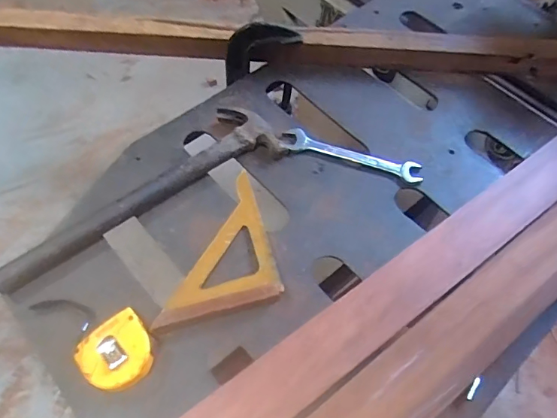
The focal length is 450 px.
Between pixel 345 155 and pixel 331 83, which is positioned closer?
pixel 345 155

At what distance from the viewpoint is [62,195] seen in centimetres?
148.2

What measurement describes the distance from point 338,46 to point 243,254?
345mm

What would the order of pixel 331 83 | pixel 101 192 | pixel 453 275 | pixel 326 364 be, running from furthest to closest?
pixel 331 83
pixel 101 192
pixel 453 275
pixel 326 364

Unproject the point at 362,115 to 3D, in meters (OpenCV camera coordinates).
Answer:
(0.119, -0.132, 0.638)

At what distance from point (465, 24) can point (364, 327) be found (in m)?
0.57

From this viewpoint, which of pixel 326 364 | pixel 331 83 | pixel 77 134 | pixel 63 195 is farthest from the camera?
pixel 77 134

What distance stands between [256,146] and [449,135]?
27.1 centimetres

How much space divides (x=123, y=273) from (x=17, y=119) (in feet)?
4.57

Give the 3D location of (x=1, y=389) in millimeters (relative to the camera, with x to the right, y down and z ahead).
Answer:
(-739, 480, 1204)

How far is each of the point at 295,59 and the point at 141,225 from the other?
33.4cm

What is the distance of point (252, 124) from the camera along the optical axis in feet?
1.96

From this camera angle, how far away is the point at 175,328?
1.548 ft

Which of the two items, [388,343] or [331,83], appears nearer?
[388,343]

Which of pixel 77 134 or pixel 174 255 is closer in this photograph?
pixel 174 255

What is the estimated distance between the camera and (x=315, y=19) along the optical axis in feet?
3.57

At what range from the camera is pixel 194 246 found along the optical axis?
0.53 meters

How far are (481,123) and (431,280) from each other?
28.6cm

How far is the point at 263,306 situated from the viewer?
497mm

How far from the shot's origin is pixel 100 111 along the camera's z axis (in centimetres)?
166.4

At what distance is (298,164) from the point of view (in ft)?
1.94

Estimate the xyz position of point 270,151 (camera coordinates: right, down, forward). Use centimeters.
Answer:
(-1.1, -7.5, 59.0)

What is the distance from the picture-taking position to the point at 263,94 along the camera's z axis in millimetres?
655
